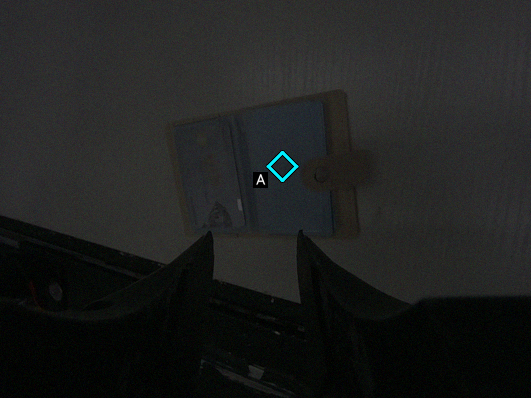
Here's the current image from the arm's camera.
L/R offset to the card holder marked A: 1.8 centimetres to the right
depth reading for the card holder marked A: 24.1 centimetres
